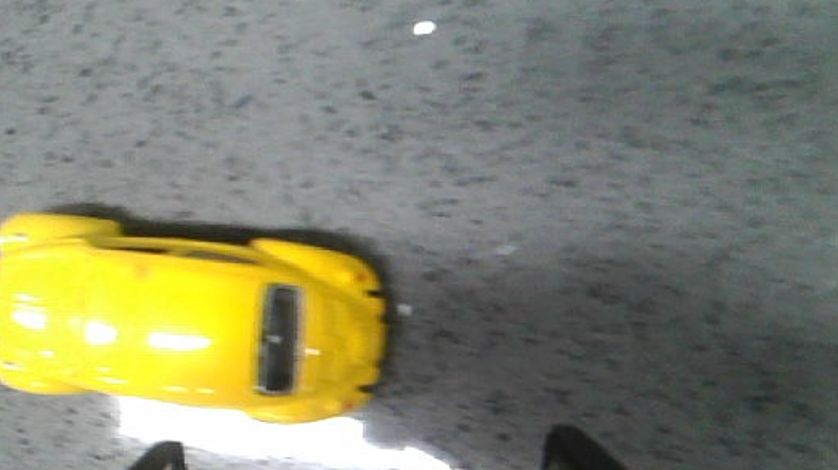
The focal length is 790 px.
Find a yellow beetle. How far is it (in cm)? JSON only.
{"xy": [265, 328], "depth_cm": 18.4}
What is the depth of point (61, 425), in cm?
22.5
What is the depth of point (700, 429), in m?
0.20
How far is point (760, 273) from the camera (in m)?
0.20
